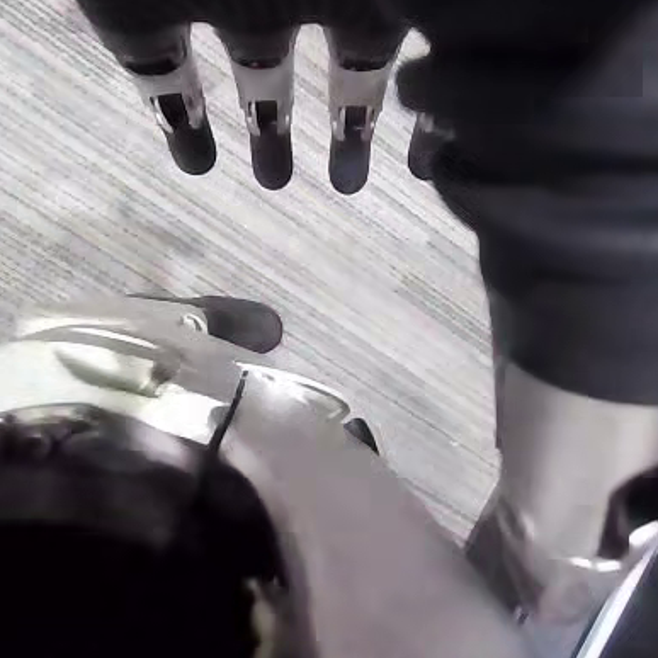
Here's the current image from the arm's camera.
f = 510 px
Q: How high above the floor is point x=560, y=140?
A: roughly 54.9 centimetres
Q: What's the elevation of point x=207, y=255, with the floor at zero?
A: roughly 0.0 centimetres
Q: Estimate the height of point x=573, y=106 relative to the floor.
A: roughly 55.1 centimetres
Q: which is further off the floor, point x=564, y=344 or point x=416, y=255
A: point x=564, y=344
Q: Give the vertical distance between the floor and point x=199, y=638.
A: roughly 50.0 centimetres
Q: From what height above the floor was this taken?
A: roughly 59.8 centimetres
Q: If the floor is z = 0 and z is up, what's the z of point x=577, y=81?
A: roughly 55.3 centimetres
